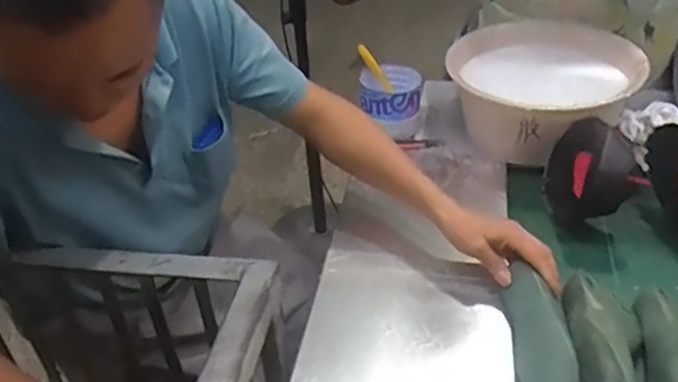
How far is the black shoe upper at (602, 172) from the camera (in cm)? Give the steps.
Opposite edges: (543, 192), (632, 151)
True size ≈ 13.7 cm
Size in pixels = sqrt((632 - 543)^2 + (192 - 151)^2) = 98 px
Focal length ≈ 640 px
Distance = focal length * true size / size in pixels = 640 * 13.7 / 98 = 89.5 cm
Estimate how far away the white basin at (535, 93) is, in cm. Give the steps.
Opposite edges: (445, 69), (650, 69)
True size ≈ 33.9 cm
Size in pixels = 650 - 445 = 205 px
Distance = focal length * true size / size in pixels = 640 * 33.9 / 205 = 105.8 cm
